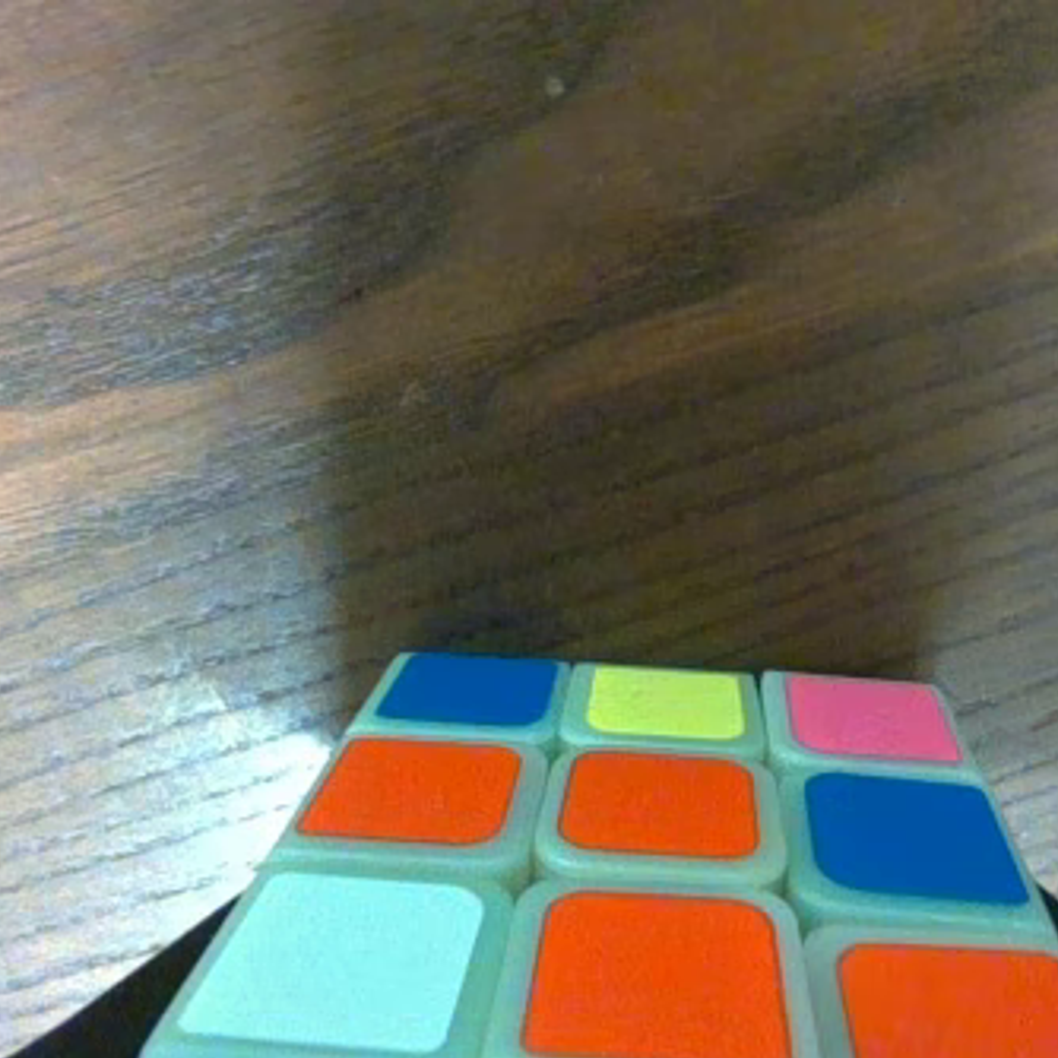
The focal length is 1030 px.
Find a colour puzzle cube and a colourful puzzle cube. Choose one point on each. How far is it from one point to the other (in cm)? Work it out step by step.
Colour puzzle cube: pixel (641, 913), depth ≈ 7.0 cm
Colourful puzzle cube: pixel (657, 818), depth ≈ 8.0 cm
Offset in the image plane ≈ 0.4 cm
Depth offset = 8.0 - 7.0 = 1.0 cm
Total distance = √(offset in the image plane² + depth offset²) = √(0.4² + 1.0²) = 1.1 cm
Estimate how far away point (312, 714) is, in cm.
10.9
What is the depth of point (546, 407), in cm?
10.0
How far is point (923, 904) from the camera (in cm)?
7.4
